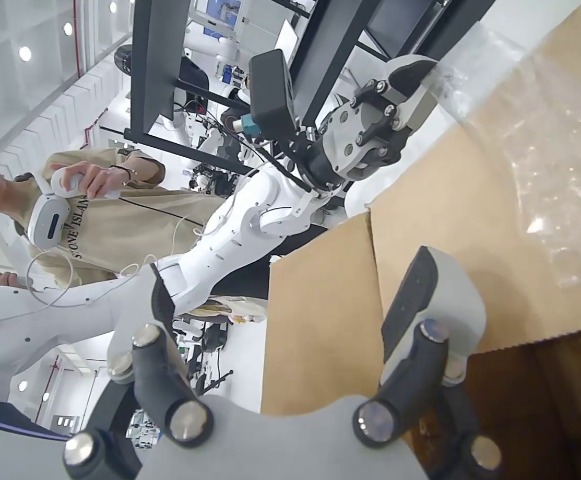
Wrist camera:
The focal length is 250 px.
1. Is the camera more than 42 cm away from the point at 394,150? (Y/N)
N.
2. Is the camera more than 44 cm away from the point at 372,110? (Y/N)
N.
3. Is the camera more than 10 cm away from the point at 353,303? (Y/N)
Y.
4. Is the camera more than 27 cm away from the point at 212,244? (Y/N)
Y.
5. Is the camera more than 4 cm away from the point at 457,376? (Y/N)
Y.
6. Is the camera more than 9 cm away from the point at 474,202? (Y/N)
Y.
